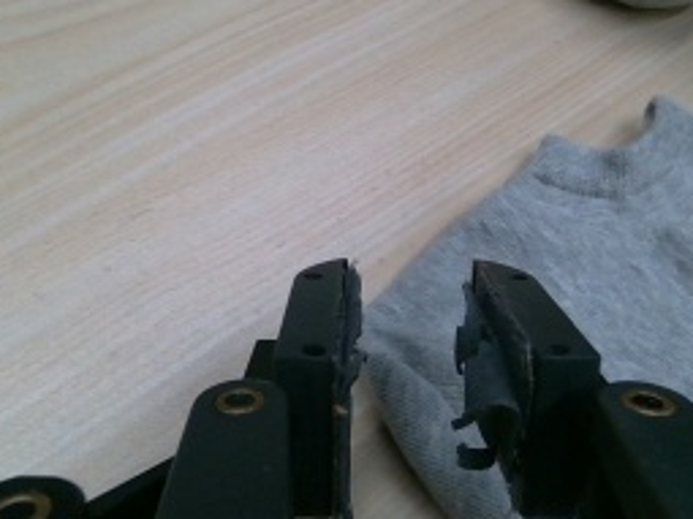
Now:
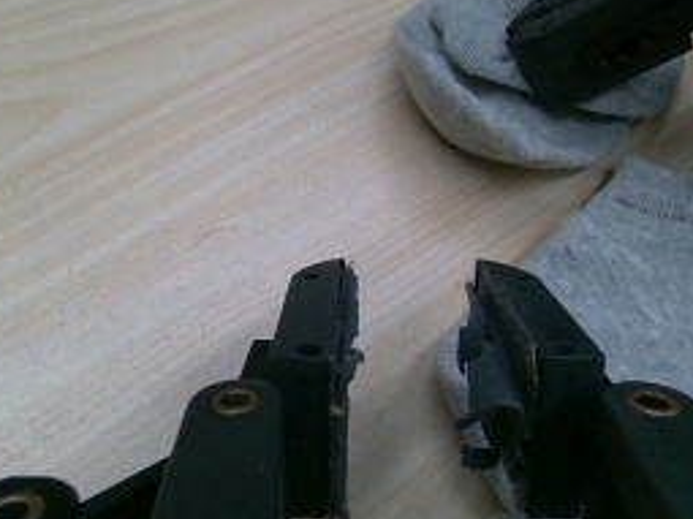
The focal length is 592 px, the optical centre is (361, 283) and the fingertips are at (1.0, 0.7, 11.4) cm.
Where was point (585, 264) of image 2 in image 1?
[500, 238]
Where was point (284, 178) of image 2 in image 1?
[213, 160]
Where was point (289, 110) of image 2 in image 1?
[222, 93]
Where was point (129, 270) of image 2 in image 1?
[57, 251]
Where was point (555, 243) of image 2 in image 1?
[471, 219]
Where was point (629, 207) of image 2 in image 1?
[548, 185]
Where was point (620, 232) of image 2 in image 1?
[537, 208]
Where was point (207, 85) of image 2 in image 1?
[141, 70]
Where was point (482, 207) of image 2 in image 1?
[407, 186]
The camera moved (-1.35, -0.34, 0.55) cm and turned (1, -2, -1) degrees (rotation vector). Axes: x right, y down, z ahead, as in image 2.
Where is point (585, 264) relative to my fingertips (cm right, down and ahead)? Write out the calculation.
In image 1: (500, 238)
Lens distortion: small
Without the rotation = (500, 238) rotated by (-1, 2, 1) degrees = (523, 251)
Shift in x = 523 - 585 = -62 px
Pixels from centre = 523 - 361 = 162 px
Depth = (focal length * move right - pixels from centre * move ahead) / shift = (592 * (-1.35) - 162 * 0.55) / (-62) = (-799.2 - 89.1) / (-62) = -888.3 / (-62) = 14.3 cm
Right of the camera = (x - centre x) * depth / focal length = (585 - 361) * 14.3 / 592 = 5.4 cm
Down from the camera = (y - centre y) * depth / focal length = (264 - 283) * 14.3 / 592 = -0.5 cm
Offset = (right, down, depth) - fingertips = (5.4, -0.5, 14.3) - (1.0, 0.7, 11.4) = (4.4, -1.2, 2.9) cm
Between the fingers? no
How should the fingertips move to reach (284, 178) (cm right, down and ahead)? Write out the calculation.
In image 1: (213, 160)
Lens distortion: small
Without the rotation = (213, 160) rotated by (-1, 2, 1) degrees = (237, 169)
Shift in x = 237 - 284 = -47 px
Pixels from centre = 237 - 361 = -124 px
Depth = (focal length * move right - pixels from centre * move ahead) / shift = (592 * (-1.35) - (-124) * 0.55) / (-47) = (-799.2 - (-68.2)) / (-47) = -731 / (-47) = 15.6 cm
Right of the camera = (x - centre x) * depth / focal length = (284 - 361) * 15.6 / 592 = -2.0 cm
Down from the camera = (y - centre y) * depth / focal length = (178 - 283) * 15.6 / 592 = -2.8 cm
Offset = (right, down, depth) - fingertips = (-2.0, -2.8, 15.6) - (1.0, 0.7, 11.4) = (-3.0, -3.5, 4.2) cm
Between the fingers? no
